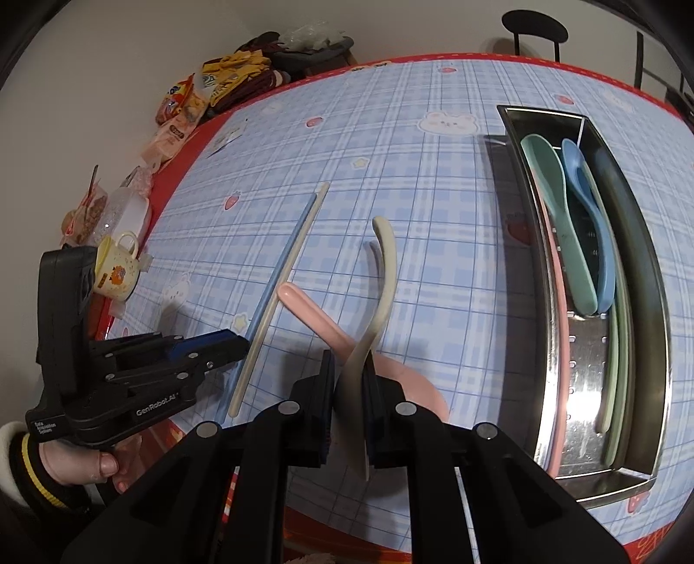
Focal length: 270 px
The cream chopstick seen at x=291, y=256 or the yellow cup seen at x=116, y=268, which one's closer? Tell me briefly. The cream chopstick, I think.
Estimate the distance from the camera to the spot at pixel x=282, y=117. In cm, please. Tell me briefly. Estimated at 37.6cm.
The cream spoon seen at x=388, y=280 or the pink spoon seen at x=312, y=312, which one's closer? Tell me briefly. The cream spoon sits closer.
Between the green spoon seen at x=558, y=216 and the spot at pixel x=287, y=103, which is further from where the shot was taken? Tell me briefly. The spot at pixel x=287, y=103 sits farther back.
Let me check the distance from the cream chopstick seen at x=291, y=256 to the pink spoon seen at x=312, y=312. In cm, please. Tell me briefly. 6.5cm
